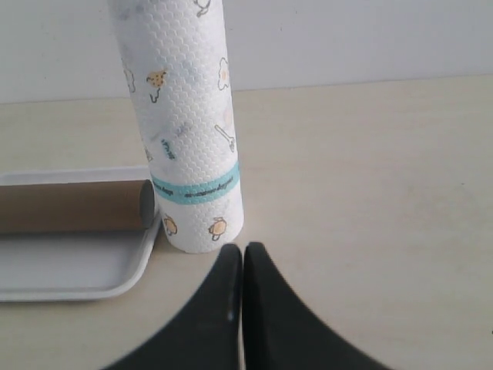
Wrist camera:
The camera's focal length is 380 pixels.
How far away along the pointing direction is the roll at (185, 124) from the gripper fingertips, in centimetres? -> 18.5 cm
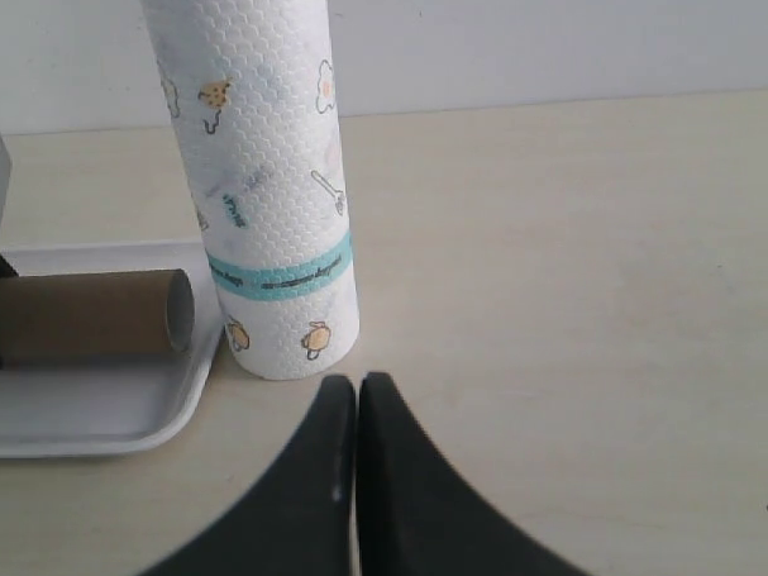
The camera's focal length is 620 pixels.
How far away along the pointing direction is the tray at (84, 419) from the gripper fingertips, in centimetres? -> 19.9 cm
